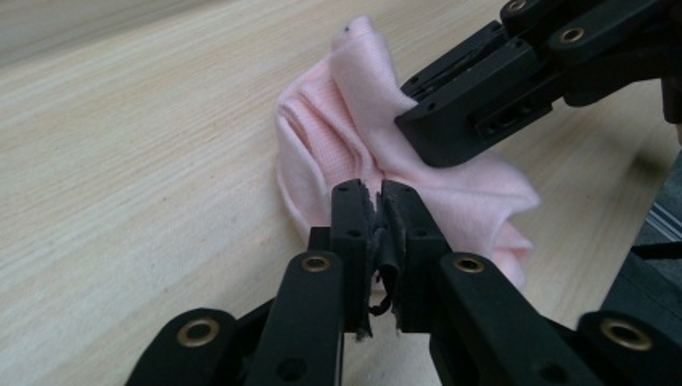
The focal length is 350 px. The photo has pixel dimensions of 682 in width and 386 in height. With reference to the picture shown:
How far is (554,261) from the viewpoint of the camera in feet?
0.45

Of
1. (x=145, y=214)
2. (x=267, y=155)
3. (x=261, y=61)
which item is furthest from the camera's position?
(x=261, y=61)

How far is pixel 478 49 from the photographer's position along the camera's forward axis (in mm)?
113

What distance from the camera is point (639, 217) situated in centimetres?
15.5

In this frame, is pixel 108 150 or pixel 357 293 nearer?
pixel 357 293

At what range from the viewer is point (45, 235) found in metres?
0.11

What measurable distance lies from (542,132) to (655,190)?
5.8 cm

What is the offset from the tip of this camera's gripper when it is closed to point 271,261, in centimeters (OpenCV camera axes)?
(-3.3, 1.5, 0.3)

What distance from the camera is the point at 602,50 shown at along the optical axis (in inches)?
3.18

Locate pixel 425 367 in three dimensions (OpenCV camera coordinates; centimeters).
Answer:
(2.6, 5.4, 10.9)

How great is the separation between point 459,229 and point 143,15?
16.8 centimetres

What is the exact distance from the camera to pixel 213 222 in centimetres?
11.9

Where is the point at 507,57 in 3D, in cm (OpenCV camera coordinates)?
(4.3, -3.5, 9.0)

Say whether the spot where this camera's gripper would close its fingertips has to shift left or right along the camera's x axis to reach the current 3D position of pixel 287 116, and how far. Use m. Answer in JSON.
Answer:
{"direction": "left", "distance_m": 0.026}

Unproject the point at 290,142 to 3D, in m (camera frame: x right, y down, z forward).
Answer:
(-0.015, -0.015, 0.105)

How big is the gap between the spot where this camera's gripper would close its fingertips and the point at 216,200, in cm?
5.5

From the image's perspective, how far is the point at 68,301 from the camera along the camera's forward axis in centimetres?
10.0

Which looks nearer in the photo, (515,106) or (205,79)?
(515,106)

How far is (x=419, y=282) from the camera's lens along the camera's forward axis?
0.07m

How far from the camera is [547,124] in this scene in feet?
0.57

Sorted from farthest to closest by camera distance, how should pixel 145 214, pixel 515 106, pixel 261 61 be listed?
1. pixel 261 61
2. pixel 145 214
3. pixel 515 106

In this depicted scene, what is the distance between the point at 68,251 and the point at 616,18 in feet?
0.52

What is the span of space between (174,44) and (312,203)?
107 millimetres

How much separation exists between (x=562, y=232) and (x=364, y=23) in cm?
11.5

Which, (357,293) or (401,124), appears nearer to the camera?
(357,293)

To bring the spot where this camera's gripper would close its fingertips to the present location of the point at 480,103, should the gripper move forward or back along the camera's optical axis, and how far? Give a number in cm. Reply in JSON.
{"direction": "back", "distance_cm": 2.0}

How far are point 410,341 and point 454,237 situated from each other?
4.0cm
